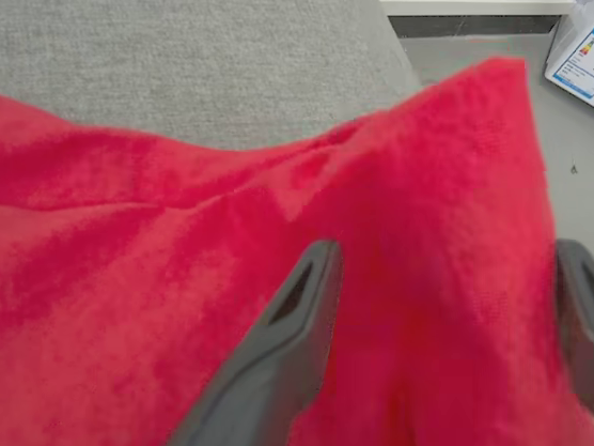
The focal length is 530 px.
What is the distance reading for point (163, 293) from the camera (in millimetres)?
132

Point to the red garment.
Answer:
(22, 327)

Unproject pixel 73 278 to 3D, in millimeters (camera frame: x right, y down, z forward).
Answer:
(-48, 12, 132)

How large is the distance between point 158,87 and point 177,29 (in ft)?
0.095

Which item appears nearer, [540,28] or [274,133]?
[274,133]

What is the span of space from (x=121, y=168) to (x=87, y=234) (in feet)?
0.084

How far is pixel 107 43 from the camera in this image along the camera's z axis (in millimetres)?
188

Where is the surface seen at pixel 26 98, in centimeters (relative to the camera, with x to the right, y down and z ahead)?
(-7.5, -3.5, 17.1)

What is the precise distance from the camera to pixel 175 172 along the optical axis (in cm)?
15.5

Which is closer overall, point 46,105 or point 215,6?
point 46,105

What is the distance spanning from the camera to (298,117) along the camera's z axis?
0.630 feet

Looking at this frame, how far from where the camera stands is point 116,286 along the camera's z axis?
0.435 ft

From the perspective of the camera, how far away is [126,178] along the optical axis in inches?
5.99

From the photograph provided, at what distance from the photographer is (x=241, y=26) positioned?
208 millimetres

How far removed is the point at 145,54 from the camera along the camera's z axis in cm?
18.9

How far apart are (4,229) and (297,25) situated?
0.132 meters
